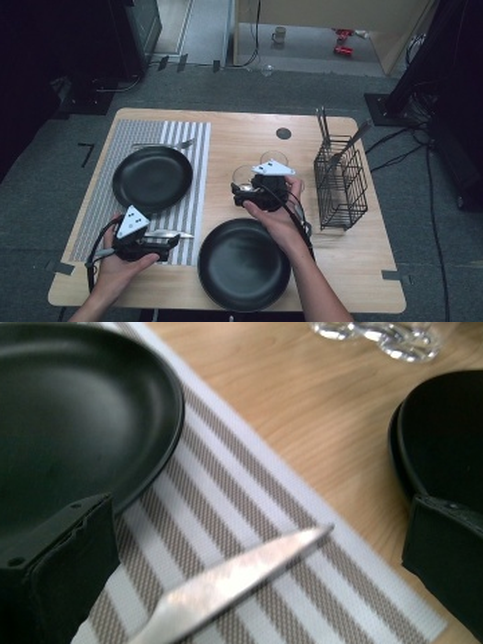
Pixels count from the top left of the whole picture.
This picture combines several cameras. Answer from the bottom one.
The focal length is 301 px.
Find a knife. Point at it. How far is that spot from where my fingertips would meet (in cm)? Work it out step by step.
Where the fingertips would meet: pixel (258, 507), depth ≈ 11.4 cm
Knife: pixel (230, 588), depth ≈ 14.1 cm
Ahead = object depth − fingertip depth = 14.1 − 11.4 = 2.7 cm
Right of the fingertips ≈ -1.0 cm
Down from the fingertips ≈ 4.0 cm
Straight-line distance = √(ahead² + right² + down²) = √(2.7² + (-1.0)² + 4.0²) = 4.9 cm
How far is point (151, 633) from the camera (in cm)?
12.7
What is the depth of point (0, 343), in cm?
22.3
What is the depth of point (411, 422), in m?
0.186
